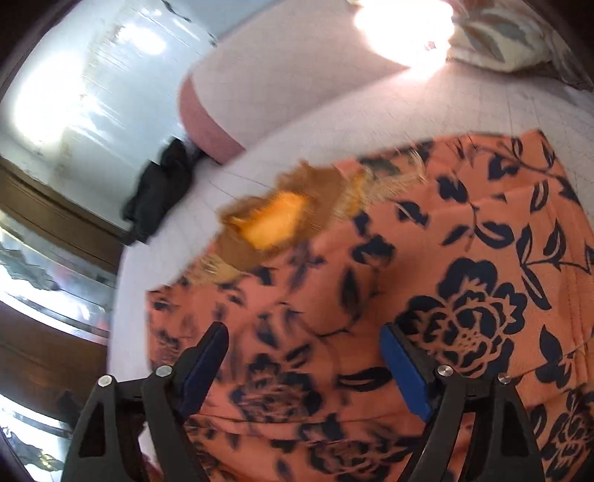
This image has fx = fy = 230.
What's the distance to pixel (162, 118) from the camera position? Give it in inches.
24.8 inches

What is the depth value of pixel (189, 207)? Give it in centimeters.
48.0 centimeters

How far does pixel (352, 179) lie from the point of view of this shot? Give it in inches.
8.9 inches

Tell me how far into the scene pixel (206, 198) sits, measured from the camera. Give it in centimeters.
45.3 centimeters

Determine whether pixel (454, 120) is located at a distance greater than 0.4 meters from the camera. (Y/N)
N

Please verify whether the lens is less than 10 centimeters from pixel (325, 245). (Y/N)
N

